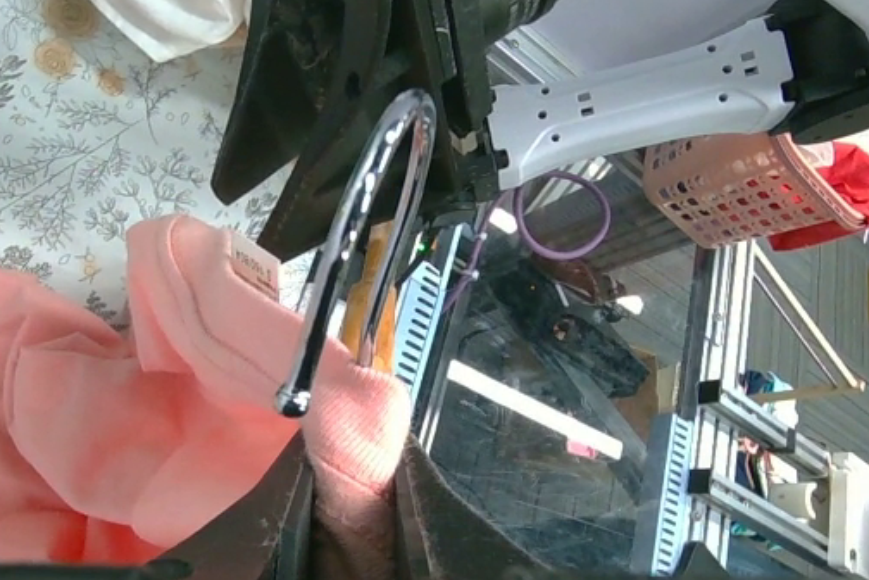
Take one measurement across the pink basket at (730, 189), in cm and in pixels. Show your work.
True size ~ 18.1 cm
Edge pixels: (649, 200), (822, 178)
Apparent size = sqrt((822 - 649)**2 + (200 - 178)**2) = 174 px
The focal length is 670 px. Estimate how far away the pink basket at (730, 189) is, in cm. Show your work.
Distance = focal length * true size / apparent size = 670 * 18.1 / 174 = 69.7 cm
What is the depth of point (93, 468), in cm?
35.3
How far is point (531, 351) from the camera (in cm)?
67.8
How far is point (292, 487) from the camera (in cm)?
10.5
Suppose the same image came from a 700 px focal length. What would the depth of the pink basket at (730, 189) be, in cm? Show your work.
Distance = focal length * true size / apparent size = 700 * 18.1 / 174 = 72.8 cm
